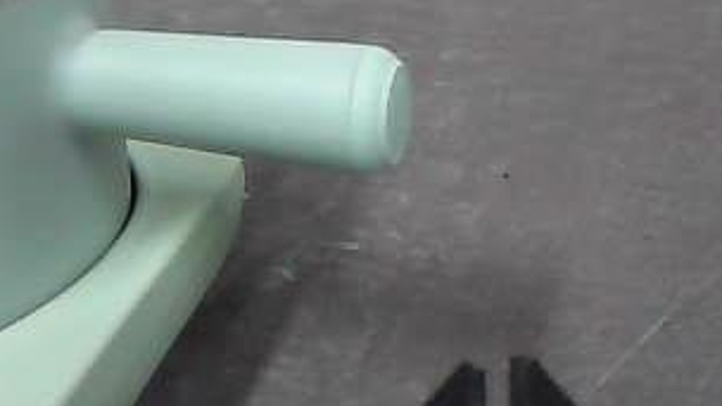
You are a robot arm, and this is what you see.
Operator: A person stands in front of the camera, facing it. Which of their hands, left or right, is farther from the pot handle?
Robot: Left.
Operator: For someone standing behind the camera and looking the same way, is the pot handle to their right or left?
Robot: Left.
